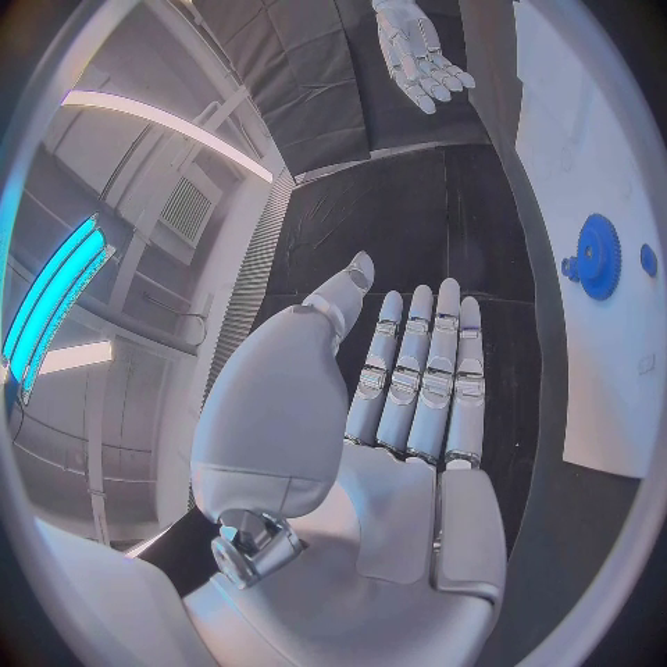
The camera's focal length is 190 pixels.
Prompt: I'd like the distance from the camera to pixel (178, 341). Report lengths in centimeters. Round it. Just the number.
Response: 133

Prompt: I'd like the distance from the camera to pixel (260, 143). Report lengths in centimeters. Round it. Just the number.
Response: 203

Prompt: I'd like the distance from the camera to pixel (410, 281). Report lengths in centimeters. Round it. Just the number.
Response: 72

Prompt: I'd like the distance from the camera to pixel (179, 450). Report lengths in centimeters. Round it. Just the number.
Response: 113

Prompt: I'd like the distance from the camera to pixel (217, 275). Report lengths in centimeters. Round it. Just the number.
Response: 147

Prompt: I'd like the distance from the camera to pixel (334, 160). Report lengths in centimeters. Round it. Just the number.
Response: 107

